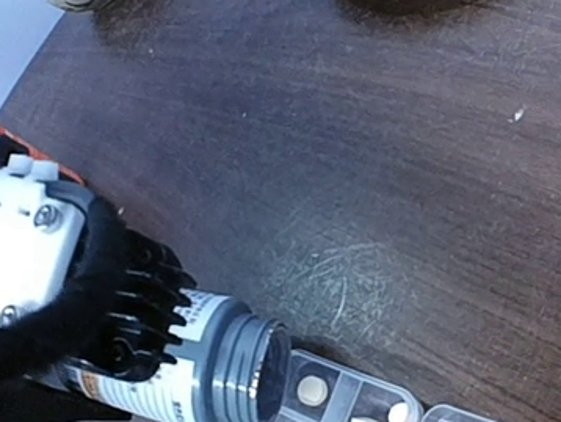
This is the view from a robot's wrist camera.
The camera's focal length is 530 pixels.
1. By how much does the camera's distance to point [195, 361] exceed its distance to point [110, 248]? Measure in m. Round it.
0.06
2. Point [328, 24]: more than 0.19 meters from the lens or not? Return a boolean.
true
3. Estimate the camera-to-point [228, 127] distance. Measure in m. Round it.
0.32
